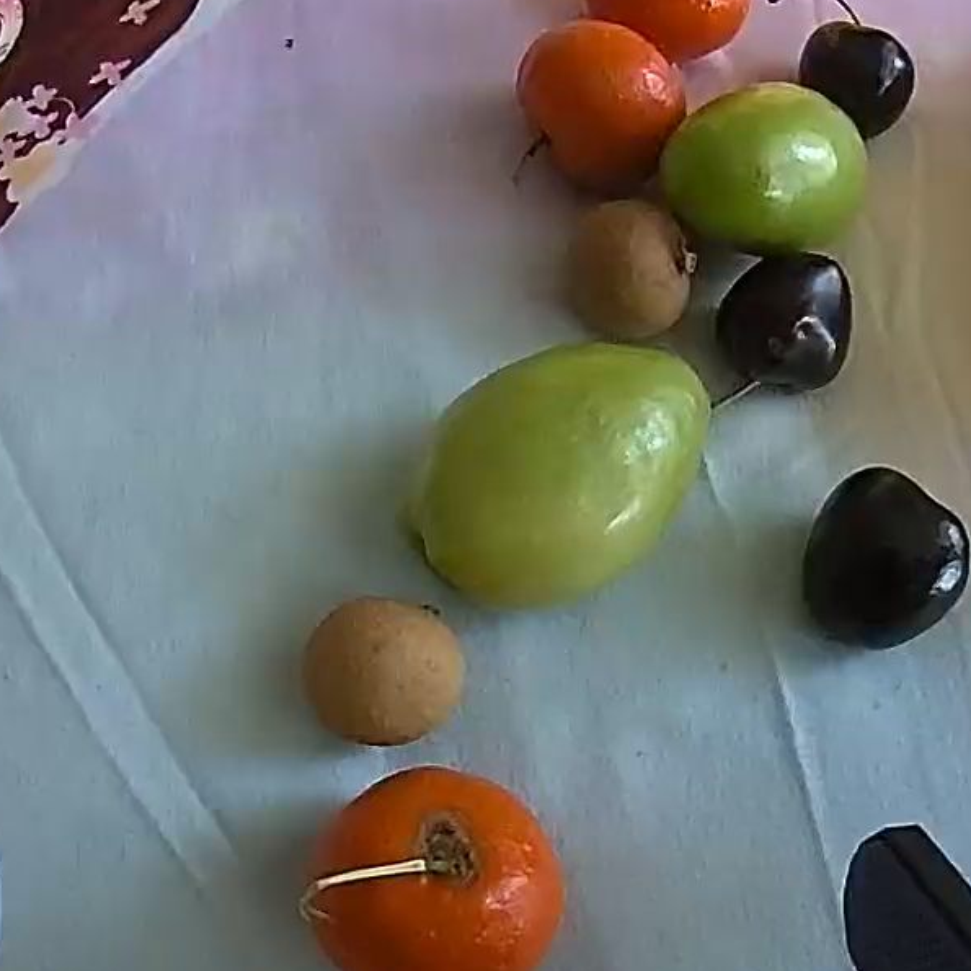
**If a line-scan sensor read this frame column by column starting from the right edge, which would it capture first, the round green fruit @ [761, 173] or the pale green fruit @ [562, 467]?**
the round green fruit

**Cropping slivers off the image's upper edge, which object is lost sooner, the dark cherry @ [888, 563] or the round green fruit @ [761, 173]?**
the round green fruit

**After releasing the dark cherry @ [888, 563], which way in the camera image should the wrist move to get to the pale green fruit @ [562, 467], left or right?**
left

**If objects were handed over in order from the top of the image to the bottom, which of the dark cherry @ [888, 563] or the round green fruit @ [761, 173] would be handed over first?**
the round green fruit

